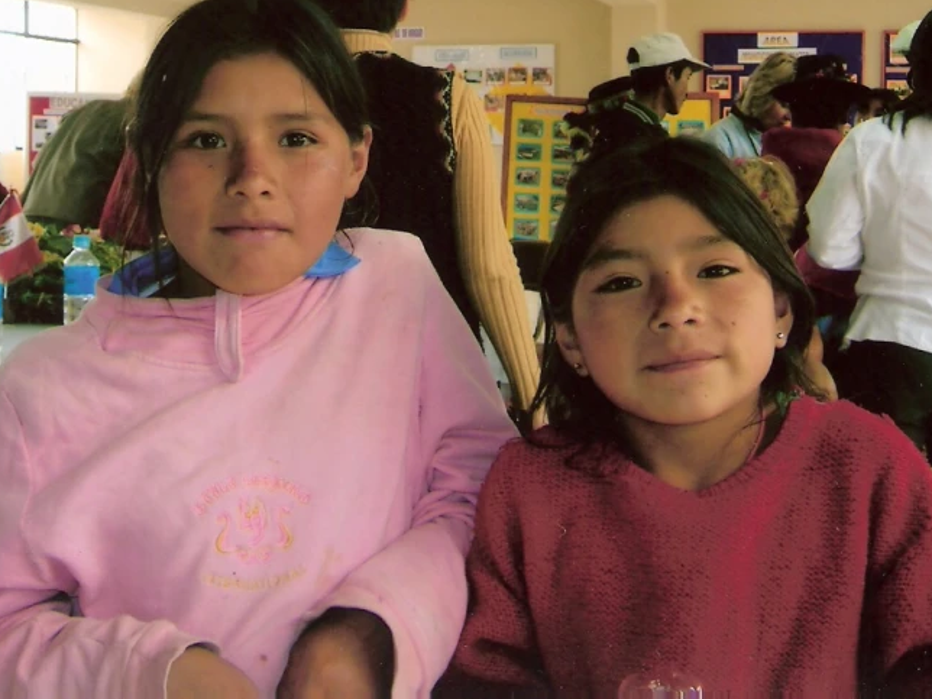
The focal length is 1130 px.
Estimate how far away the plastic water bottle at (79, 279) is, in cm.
228.1
